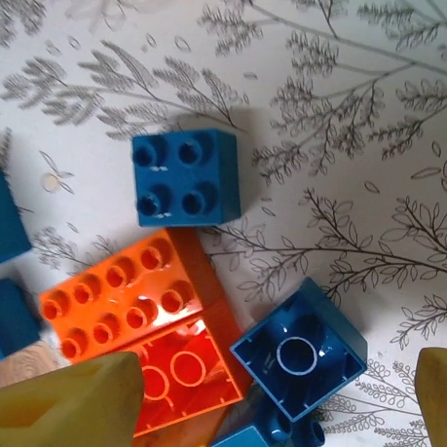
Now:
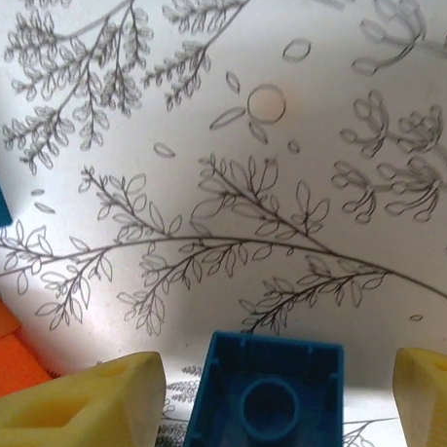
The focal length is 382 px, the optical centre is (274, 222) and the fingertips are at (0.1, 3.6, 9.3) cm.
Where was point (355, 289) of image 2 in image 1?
out of view
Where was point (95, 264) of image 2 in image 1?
[295, 259]
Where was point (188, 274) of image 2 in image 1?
[366, 279]
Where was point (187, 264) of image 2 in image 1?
[368, 272]
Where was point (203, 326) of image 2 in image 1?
[368, 321]
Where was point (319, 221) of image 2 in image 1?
out of view
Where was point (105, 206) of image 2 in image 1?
[315, 219]
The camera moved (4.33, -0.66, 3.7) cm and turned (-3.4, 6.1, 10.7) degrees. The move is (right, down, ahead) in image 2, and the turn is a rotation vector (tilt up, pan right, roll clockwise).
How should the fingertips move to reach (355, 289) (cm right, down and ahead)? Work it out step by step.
In image 1: out of view, so can't triangulate
Depth by eye ~ 9.7 cm
Right of the camera = (x - centre x) * depth / focal length = (355 - 274) * 9.7 / 382 = 2.1 cm
Down from the camera = (y - centre y) * depth / focal length = (289 - 222) * 9.7 / 382 = 1.7 cm
Offset = (right, down, depth) - fingertips = (2.1, 1.7, 9.7) - (0.1, 3.6, 9.3) = (2.0, -1.9, 0.4) cm
If I closed now, would that point be between the fingertips? maybe
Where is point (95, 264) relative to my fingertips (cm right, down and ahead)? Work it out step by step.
In image 1: (295, 259)
Lens distortion: small
Without the rotation = (295, 259) rotated by (3.4, -6.1, -10.7) degrees = (259, 236)
Disparity in x = 259 - 95 = 164 px
Pixels from centre = 259 - 274 = -15 px
Depth = (focal length * move right - pixels from centre * move ahead) / disparity = (382 * 4.33 - (-15) * 3.7) / 164 = (1654.06 - (-55.5)) / 164 = 1709.56 / 164 = 10.4 cm
Right of the camera = (x - centre x) * depth / focal length = (95 - 274) * 10.4 / 382 = -4.9 cm
Down from the camera = (y - centre y) * depth / focal length = (264 - 222) * 10.4 / 382 = 1.1 cm
Offset = (right, down, depth) - fingertips = (-4.9, 1.1, 10.4) - (0.1, 3.6, 9.3) = (-5.0, -2.5, 1.1) cm
If I closed now, would that point be between the fingertips? no
